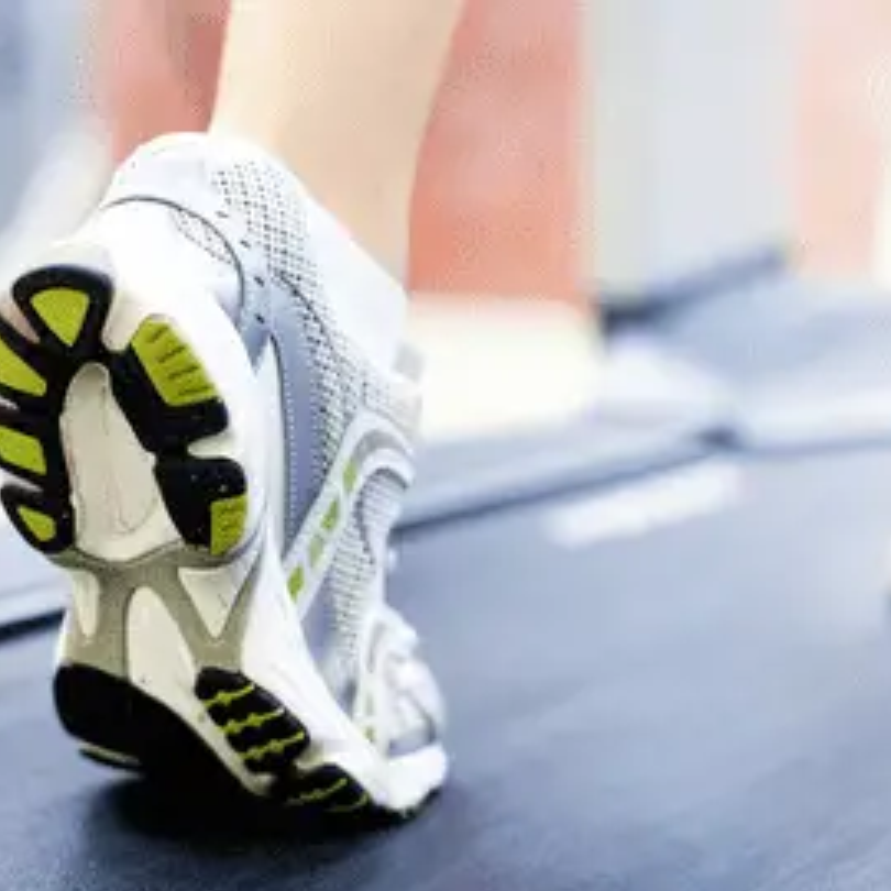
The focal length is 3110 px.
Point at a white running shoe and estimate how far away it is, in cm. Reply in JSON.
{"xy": [219, 480], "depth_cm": 89.1}
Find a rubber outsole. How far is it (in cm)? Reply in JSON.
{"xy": [193, 509], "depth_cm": 89.8}
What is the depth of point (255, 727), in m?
0.944
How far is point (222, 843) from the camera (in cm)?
98.0
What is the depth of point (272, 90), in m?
0.962
